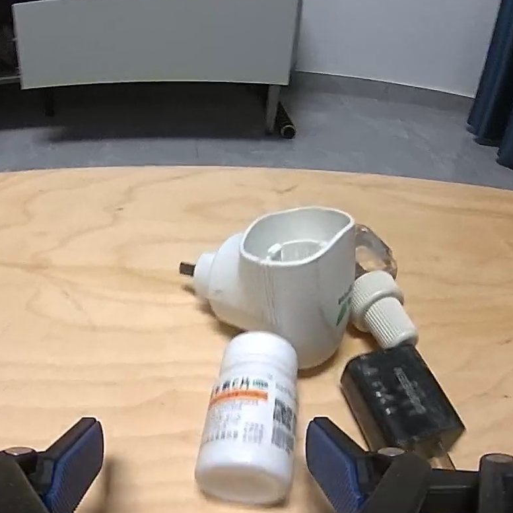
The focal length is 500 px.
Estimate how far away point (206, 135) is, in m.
1.21
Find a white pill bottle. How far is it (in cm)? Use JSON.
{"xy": [251, 426], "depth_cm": 15.5}
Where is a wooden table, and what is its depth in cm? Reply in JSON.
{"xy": [50, 300], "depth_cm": 23.8}
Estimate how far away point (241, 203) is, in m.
0.30
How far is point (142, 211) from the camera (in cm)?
29.4
